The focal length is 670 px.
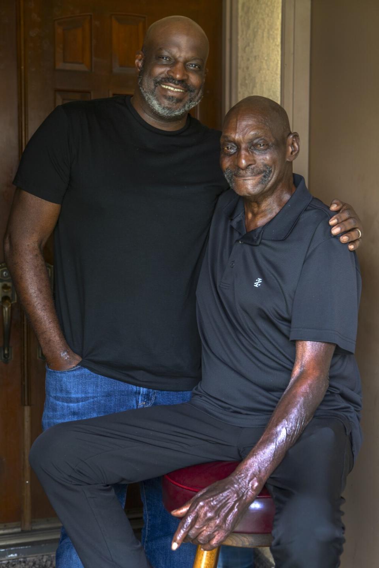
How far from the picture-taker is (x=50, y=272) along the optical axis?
8.97 ft

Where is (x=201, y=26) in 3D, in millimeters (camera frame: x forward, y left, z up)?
(2861, -51, 1102)

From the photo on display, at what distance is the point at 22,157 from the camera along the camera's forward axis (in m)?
2.12

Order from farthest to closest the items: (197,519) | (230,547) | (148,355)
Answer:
(230,547), (148,355), (197,519)

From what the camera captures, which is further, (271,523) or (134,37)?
(134,37)

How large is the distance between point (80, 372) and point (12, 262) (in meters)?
0.42

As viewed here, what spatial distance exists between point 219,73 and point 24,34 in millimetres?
828

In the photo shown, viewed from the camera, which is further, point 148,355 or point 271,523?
point 148,355

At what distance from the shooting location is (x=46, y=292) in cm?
215

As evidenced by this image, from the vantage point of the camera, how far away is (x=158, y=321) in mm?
2154

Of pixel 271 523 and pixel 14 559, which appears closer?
pixel 271 523

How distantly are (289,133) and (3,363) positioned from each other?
154cm

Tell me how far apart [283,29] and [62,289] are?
50.9 inches

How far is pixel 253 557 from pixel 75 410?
3.76ft

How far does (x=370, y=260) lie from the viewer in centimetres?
221

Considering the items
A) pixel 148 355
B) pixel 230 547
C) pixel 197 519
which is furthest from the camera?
pixel 230 547

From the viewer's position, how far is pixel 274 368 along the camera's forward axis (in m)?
1.82

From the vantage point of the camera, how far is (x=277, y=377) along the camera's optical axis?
5.96 feet

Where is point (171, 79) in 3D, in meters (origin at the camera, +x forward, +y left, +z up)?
(2.13, 0.06, 0.65)

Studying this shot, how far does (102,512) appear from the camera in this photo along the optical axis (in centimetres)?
170

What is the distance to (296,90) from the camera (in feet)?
8.32

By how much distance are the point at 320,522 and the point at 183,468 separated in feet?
1.46

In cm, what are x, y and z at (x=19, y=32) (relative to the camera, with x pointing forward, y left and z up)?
(265, 67, 99)
